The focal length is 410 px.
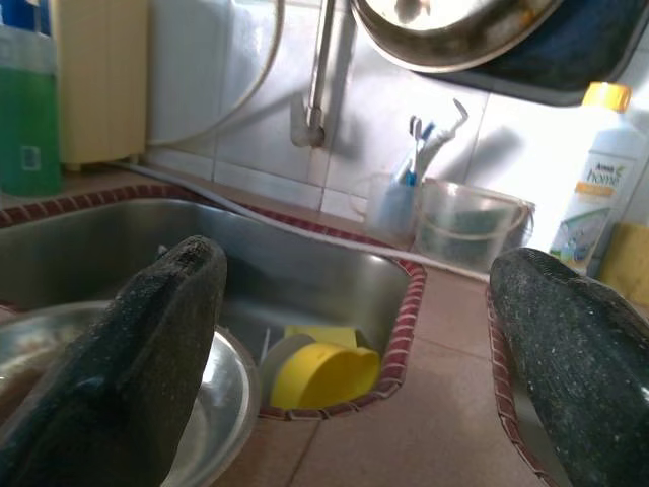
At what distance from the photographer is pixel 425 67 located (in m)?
0.498

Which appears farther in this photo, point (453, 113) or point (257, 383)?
point (453, 113)

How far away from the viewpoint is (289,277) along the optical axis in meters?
0.571

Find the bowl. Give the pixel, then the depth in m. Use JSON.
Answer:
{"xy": [218, 407], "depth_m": 0.206}

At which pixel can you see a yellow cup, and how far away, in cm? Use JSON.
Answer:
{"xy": [330, 374], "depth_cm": 37.4}

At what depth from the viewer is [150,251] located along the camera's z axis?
1.913ft

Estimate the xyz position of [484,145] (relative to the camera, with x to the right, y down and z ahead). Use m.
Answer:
(0.213, -0.121, 0.535)

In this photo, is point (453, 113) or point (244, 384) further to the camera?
point (453, 113)

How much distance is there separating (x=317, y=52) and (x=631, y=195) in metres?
0.432

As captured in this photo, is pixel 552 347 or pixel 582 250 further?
pixel 582 250

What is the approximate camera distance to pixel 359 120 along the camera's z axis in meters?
0.577

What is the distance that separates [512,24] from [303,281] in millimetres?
392

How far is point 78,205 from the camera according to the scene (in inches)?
19.28

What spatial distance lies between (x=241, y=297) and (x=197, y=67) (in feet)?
1.190

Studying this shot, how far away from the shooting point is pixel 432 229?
0.468 metres

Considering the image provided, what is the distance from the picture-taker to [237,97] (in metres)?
0.625

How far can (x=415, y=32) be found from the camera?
0.461m

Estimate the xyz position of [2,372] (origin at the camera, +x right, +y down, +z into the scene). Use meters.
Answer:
(-0.166, 0.070, 0.211)

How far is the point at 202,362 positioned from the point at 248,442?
0.142m
